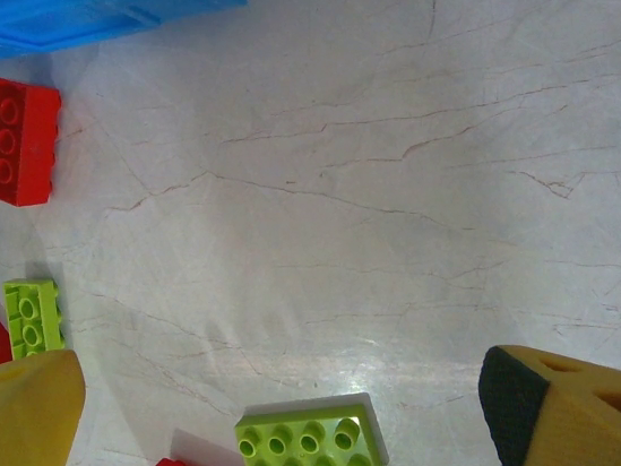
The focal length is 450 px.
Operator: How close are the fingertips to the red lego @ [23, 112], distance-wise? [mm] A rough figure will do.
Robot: 205
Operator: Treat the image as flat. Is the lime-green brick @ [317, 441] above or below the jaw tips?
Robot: below
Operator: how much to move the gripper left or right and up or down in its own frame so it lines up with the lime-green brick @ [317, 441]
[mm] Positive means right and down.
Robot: [16, 102]
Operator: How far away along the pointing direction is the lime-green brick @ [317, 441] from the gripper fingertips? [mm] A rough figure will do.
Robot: 58
